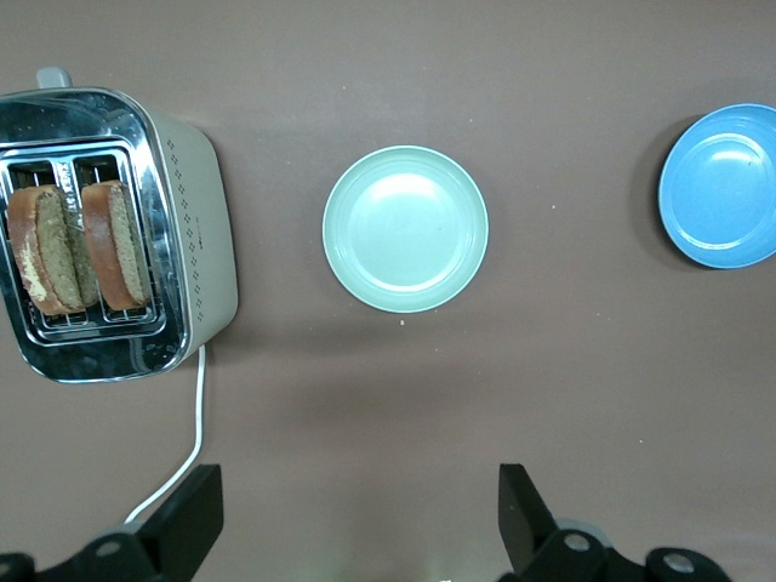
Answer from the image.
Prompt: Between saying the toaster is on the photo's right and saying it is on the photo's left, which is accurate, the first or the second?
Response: The second

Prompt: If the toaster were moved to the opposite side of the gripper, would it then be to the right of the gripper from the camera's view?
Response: Yes

